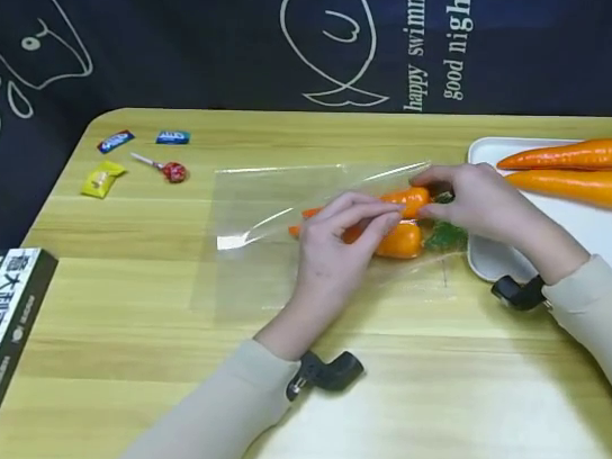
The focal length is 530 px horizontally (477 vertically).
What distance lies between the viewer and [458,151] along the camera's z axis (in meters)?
0.63

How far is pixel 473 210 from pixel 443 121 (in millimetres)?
230

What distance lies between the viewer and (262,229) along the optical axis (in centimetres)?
61.9

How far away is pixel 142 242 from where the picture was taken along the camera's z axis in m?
0.65

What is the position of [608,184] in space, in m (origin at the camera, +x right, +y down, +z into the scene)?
(0.340, -0.054, 0.548)

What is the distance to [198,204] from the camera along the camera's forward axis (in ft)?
2.17

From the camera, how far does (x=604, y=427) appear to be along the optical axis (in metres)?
0.46

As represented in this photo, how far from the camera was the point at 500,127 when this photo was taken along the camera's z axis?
63.8 cm

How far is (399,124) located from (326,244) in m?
0.27

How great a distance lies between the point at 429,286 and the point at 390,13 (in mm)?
329

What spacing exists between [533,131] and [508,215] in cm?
23.1

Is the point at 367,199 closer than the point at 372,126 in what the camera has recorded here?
Yes

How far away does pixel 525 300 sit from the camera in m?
0.47

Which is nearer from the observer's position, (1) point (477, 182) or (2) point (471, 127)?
(1) point (477, 182)

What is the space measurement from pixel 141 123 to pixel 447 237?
44.6cm

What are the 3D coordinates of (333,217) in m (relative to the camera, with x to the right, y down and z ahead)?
(0.026, -0.013, 0.496)

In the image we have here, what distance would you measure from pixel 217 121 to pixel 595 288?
1.735ft

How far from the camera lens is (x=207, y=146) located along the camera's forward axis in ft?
2.33

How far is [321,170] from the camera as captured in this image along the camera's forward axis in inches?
24.51

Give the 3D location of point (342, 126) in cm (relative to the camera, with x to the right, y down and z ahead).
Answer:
(4.6, -15.1, 68.8)
